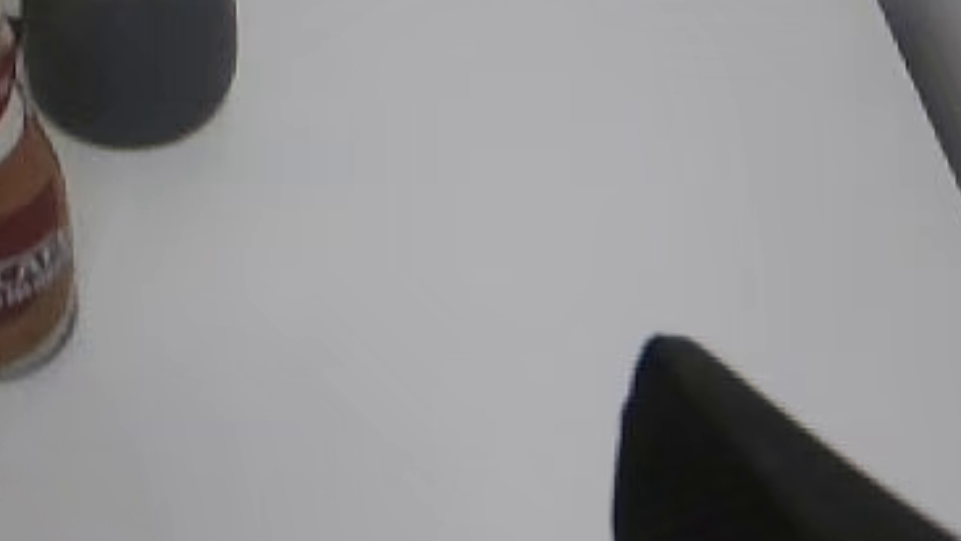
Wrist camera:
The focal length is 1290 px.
The black cup seen at [129, 9] lies to the gripper's left.
The remaining forward travel before the fingers are even with the black cup seen at [129, 9] is 0.365 m.
